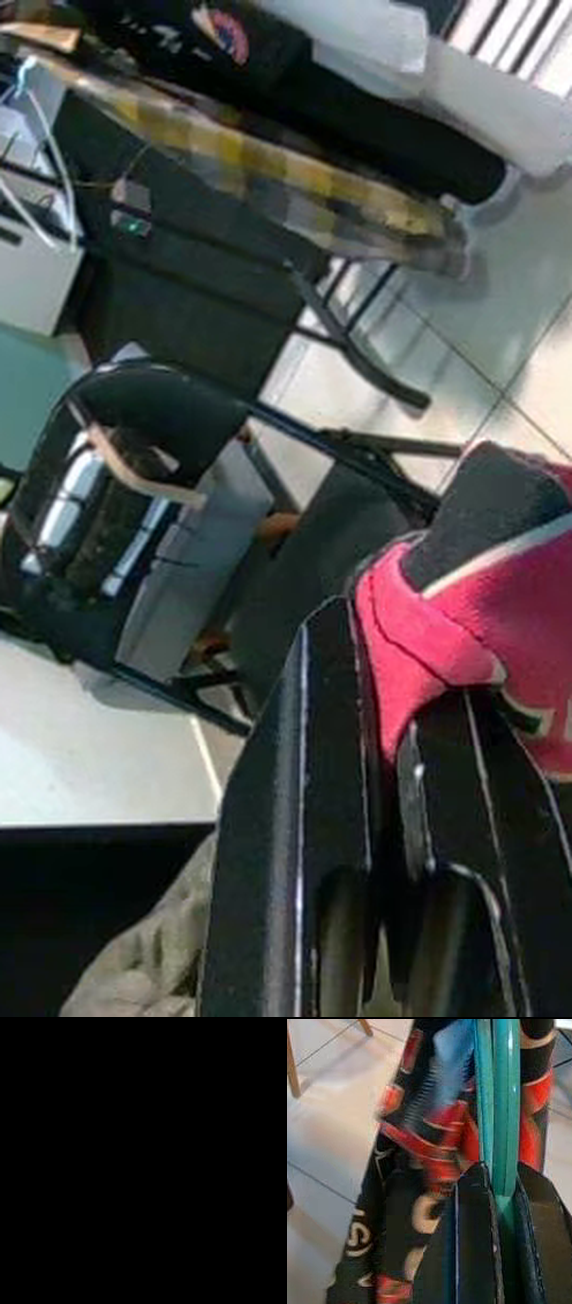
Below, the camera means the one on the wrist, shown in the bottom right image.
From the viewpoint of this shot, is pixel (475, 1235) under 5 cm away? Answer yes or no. No.
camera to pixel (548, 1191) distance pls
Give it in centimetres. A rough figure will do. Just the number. 9
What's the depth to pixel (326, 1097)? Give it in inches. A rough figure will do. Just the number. 49
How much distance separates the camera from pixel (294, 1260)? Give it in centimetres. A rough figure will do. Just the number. 99
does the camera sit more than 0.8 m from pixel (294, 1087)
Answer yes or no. Yes.
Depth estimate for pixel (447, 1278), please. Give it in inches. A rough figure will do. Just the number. 3
